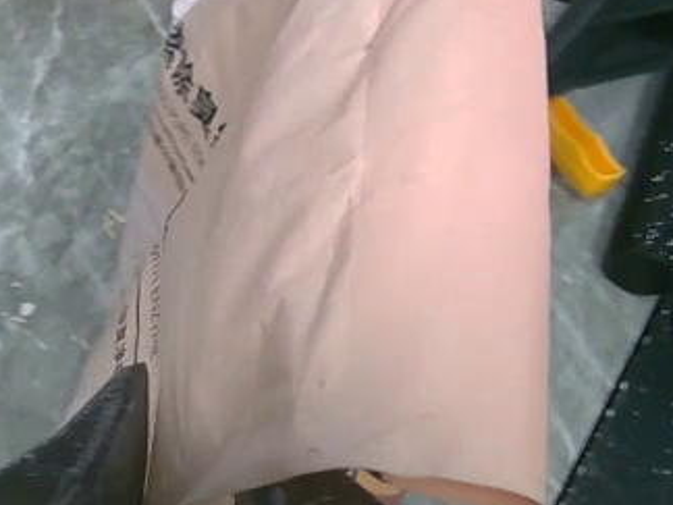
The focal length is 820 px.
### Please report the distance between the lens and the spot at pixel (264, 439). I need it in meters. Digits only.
0.115

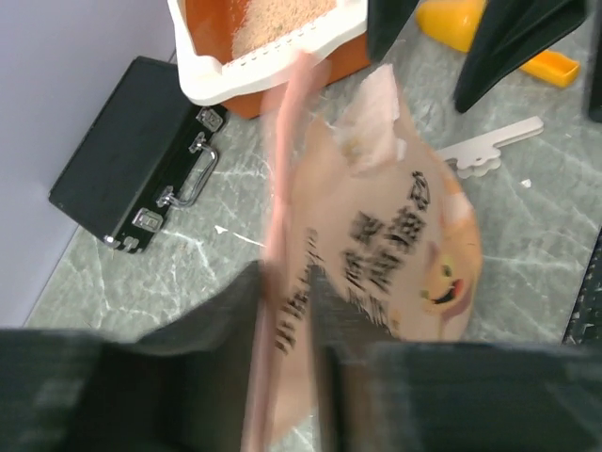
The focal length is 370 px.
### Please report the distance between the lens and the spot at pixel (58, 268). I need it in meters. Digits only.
0.645

